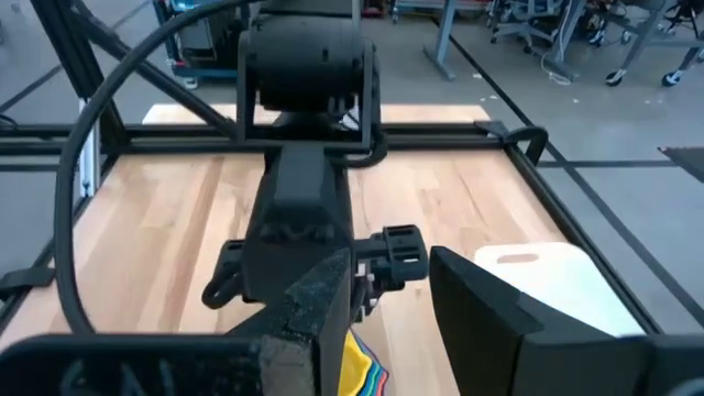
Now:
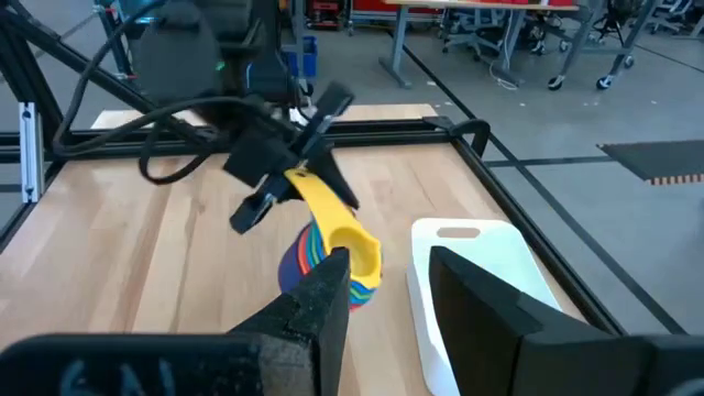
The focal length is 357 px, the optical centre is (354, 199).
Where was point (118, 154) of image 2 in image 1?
[167, 150]
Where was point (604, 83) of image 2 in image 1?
[672, 78]
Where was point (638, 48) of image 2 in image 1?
out of view
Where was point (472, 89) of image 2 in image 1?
[521, 83]
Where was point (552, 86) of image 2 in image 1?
[611, 81]
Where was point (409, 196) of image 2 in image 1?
[458, 208]
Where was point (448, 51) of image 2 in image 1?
[496, 41]
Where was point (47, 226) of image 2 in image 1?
[101, 221]
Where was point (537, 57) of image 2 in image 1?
[595, 49]
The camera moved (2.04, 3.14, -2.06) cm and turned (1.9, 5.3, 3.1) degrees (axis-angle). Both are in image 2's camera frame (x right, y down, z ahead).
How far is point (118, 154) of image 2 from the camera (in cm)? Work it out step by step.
Match in image 1: (167, 150)
Lens distortion: small
Corrected for the turn = (167, 150) rotated by (-1.9, -5.3, -3.1) degrees = (121, 171)
Shift in y = 171 - 154 = 17 px
Pixels from centre = 171 - 199 = -28 px
Depth = (focal length * move down - pixels from centre * move ahead) / shift = (357 * 3.14 - (-28) * (-2.06)) / 17 = (1120.98 - 57.68) / 17 = 1063.3 / 17 = 62.5 cm
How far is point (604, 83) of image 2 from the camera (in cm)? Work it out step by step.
Match in image 1: (672, 78)
Lens distortion: small
Corrected for the turn = (672, 78) rotated by (-1.9, -5.3, -3.1) degrees = (608, 84)
Shift in x = 608 - 604 = 4 px, too small to triangulate
Estimated depth ≈ 338.8 cm
